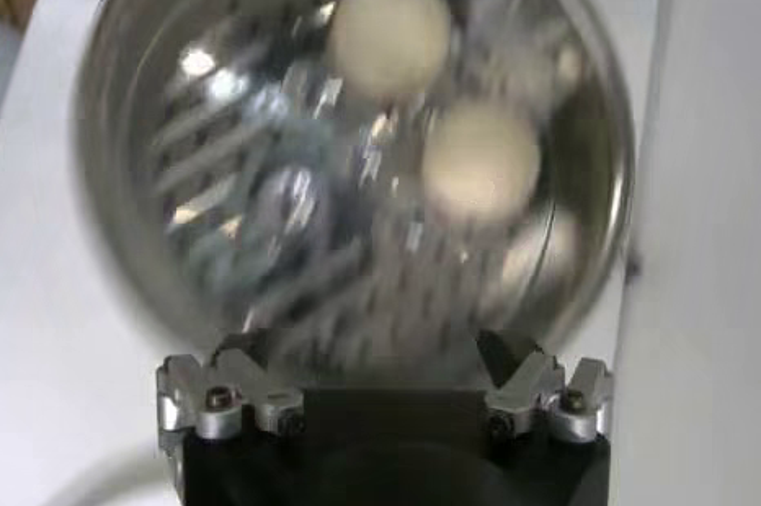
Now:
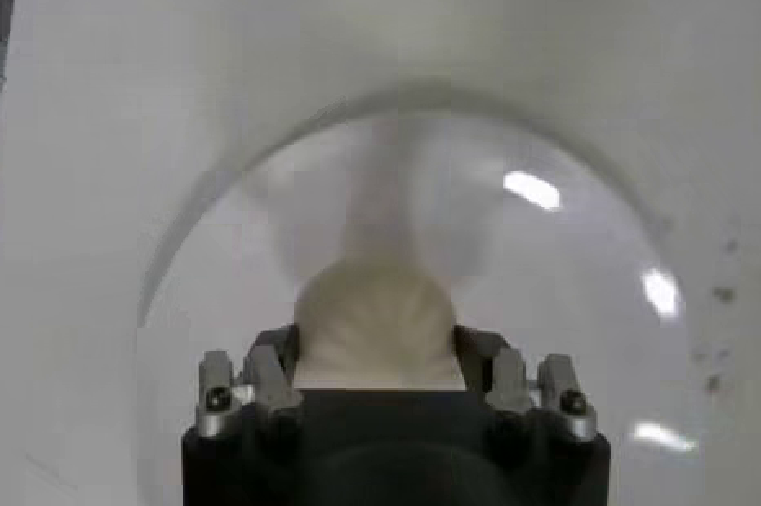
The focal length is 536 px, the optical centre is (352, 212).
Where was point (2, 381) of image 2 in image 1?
out of view
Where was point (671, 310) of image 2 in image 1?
out of view
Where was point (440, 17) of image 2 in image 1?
hidden
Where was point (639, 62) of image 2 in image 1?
hidden
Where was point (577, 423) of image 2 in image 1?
on the gripper
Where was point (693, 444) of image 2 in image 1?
out of view
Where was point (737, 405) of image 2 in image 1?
out of view
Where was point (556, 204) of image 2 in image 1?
out of view
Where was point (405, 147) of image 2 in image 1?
hidden
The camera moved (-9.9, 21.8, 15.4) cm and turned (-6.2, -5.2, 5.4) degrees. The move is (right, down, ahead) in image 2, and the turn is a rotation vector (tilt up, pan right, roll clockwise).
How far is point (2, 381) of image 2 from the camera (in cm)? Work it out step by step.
Match in image 1: out of view, so can't triangulate
Depth ≈ 29.0 cm
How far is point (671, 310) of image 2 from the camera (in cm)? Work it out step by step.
Match in image 1: out of view, so can't triangulate
Depth ≈ 31.9 cm
